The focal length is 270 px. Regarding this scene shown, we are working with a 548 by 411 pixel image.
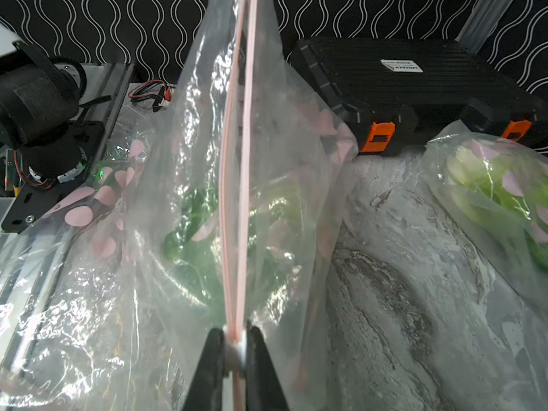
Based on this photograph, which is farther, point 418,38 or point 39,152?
point 418,38

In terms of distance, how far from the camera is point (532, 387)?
1.001 feet

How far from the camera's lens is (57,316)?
0.804 ft

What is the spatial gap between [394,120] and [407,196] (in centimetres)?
10.7

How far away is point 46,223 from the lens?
0.945ft

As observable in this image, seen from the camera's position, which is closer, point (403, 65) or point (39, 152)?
point (39, 152)

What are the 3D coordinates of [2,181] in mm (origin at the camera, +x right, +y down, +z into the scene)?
(-355, -28, 305)

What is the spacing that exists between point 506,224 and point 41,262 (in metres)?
0.484

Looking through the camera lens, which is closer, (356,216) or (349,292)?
(349,292)

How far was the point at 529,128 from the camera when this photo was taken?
1.566ft

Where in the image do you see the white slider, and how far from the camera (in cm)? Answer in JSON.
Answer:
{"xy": [235, 351], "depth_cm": 7.6}

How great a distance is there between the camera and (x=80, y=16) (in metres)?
0.446

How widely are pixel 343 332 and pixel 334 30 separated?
21.24 inches

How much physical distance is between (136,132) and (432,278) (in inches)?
17.77

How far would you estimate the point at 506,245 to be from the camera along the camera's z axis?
33.0cm

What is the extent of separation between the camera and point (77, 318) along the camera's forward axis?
0.247 meters

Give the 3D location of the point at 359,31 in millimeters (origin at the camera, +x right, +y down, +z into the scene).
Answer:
(176, -344, 584)

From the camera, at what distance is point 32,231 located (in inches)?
11.10
